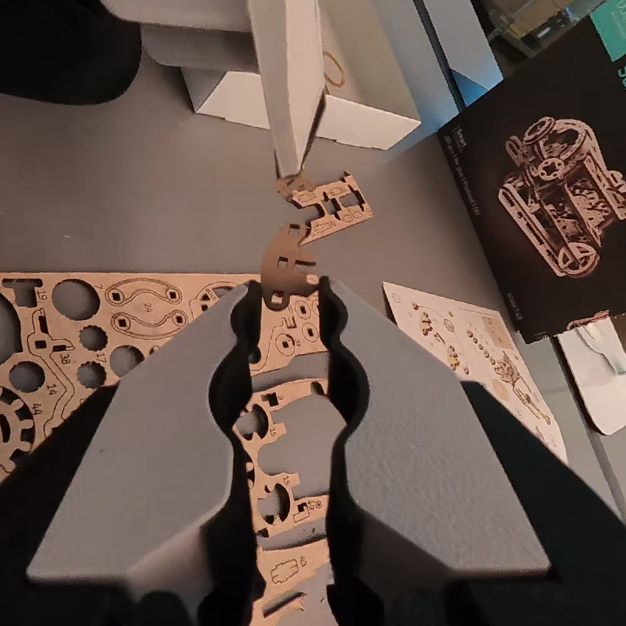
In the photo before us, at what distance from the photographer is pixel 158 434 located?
0.270 ft

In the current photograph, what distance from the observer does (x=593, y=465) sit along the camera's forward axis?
416 mm

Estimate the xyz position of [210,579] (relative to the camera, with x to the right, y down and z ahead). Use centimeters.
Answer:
(-1.5, 3.9, 7.1)

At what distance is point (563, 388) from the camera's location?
0.434 metres

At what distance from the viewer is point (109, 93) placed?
0.714ft

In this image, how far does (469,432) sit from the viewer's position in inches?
3.33

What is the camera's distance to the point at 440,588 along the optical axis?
0.063 metres

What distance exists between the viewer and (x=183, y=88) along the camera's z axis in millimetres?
258

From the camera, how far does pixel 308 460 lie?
0.221m

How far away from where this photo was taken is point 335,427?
9.41 inches
